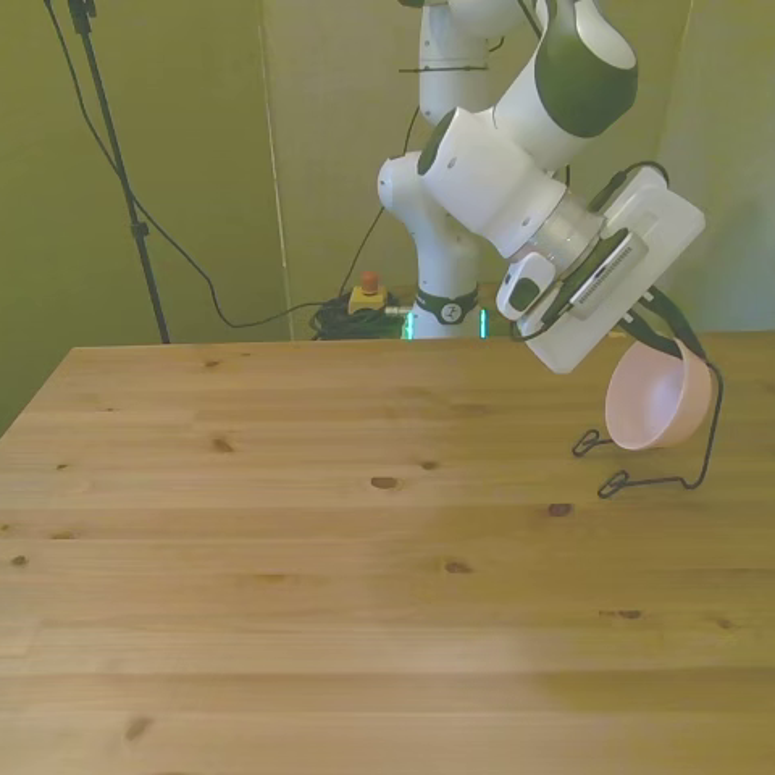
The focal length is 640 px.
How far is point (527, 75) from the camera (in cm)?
58.5
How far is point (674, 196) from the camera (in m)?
0.583
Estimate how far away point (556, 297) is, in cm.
61.6
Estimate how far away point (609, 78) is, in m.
0.543
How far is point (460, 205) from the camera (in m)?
0.595
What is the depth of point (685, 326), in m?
0.624
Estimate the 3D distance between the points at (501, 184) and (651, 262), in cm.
16.4
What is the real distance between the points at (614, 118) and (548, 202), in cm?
9.1
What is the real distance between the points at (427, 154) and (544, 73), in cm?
12.0
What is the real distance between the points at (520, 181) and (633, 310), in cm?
17.3
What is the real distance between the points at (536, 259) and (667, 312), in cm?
14.5
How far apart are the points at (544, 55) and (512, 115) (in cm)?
5.9
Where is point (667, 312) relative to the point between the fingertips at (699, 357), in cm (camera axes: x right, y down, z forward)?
-4.2, -4.3, -2.0
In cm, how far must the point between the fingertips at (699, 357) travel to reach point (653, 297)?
8.4
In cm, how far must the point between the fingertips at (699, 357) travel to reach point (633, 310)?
8.8
